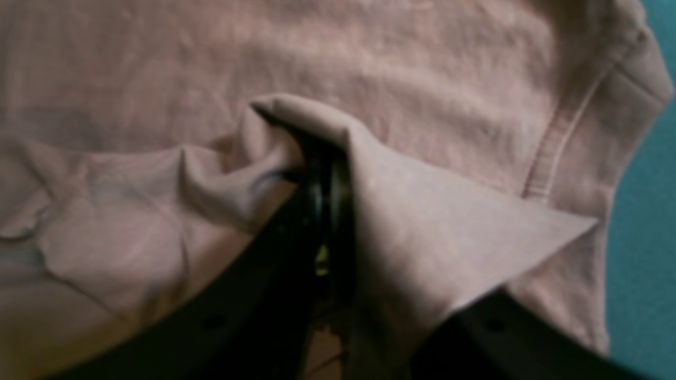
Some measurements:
Prompt: Please verify whether the lens is less than 0.2 metres from the point at (166, 245). Yes or no?
Response: Yes.

Prompt: Estimate the camera's range to the point at (1, 368).
Response: About 0.123 metres from the camera.

Prompt: Taking 0.3 metres as the threshold, is the point at (121, 138) beyond it from the camera? Yes or no?
Response: No.

Prompt: What's the camera depth reading for the point at (43, 160)?
Response: 0.146 metres from the camera.

Prompt: Which is closer to the camera if you compare the point at (48, 102) and the point at (46, 337)?
Response: It's the point at (46, 337).

Prompt: What is the depth value of the point at (551, 217)?
Response: Somewhere near 0.116 metres.

Prompt: Find the real distance, not the image one, between the point at (1, 368) and the point at (46, 337).
Response: About 0.018 metres, straight-line.

